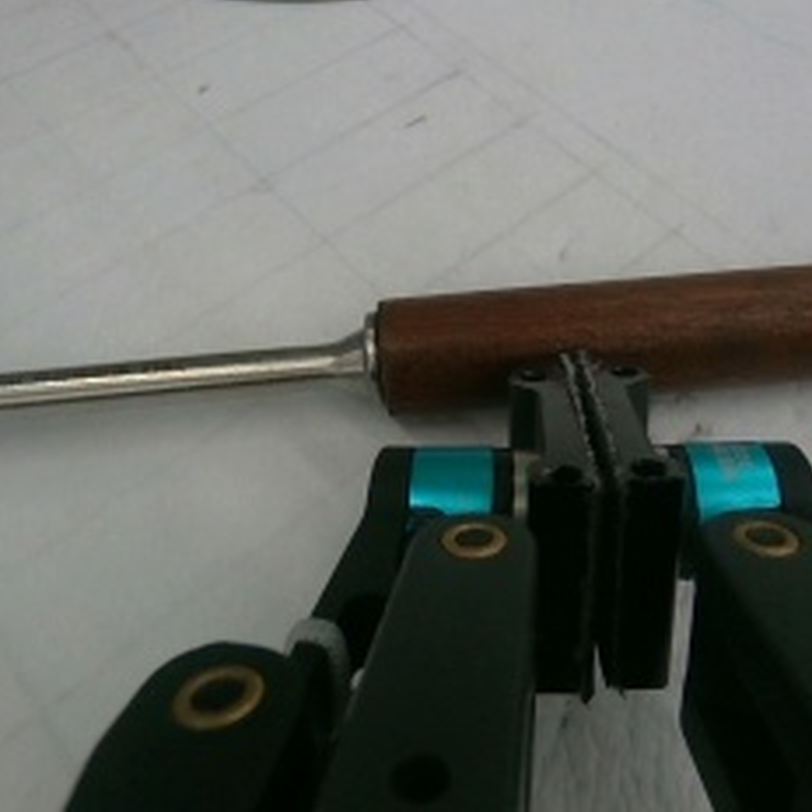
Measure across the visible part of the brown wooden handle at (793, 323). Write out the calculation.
Physical size ≈ 1.6 cm
Edges: (789, 266), (798, 374)
Size in the image = sqrt((798 - 789)^2 + (374 - 266)^2) = 108 px
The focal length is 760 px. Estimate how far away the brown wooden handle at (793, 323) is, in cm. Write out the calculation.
Depth = focal length * physical size / size in the image = 760 * 1.6 / 108 = 11.3 cm
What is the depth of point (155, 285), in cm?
12.7
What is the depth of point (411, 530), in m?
0.079
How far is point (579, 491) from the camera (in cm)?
7.2
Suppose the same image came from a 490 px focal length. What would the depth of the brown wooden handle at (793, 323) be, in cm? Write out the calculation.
Depth = focal length * physical size / size in the image = 490 * 1.6 / 108 = 7.3 cm
